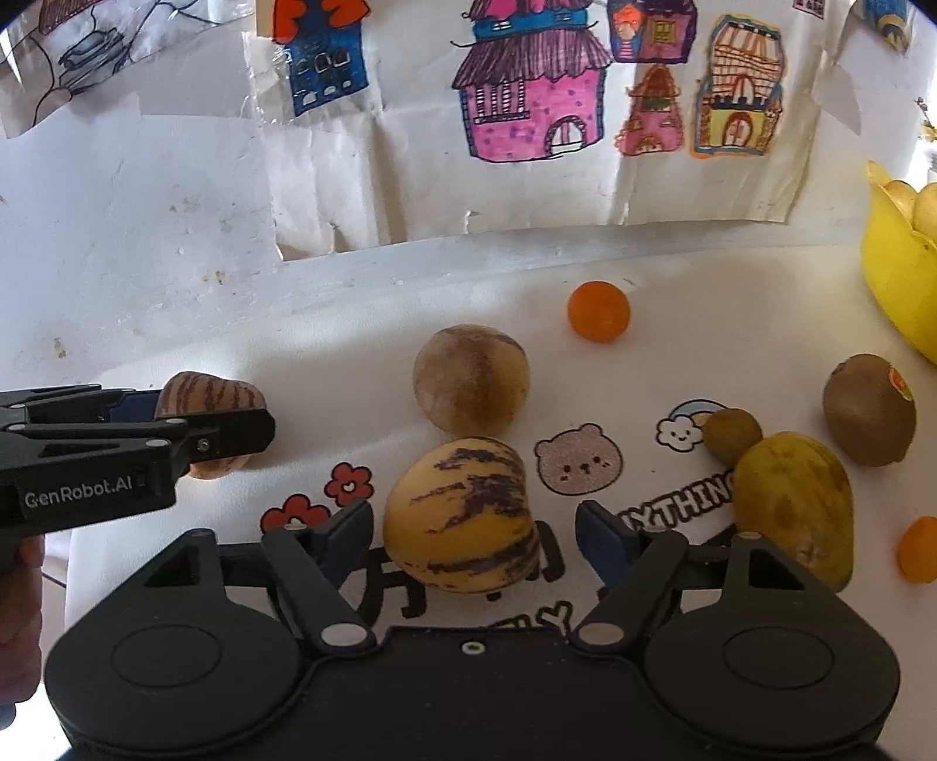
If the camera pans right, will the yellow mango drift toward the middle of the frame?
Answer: yes
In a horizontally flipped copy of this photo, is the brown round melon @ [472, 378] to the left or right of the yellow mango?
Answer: right
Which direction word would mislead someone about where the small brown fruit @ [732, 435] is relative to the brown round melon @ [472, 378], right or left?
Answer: left
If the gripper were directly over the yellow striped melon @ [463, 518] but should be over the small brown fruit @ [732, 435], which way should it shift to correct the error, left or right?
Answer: right
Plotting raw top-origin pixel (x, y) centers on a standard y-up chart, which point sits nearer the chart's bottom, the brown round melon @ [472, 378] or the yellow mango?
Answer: the brown round melon
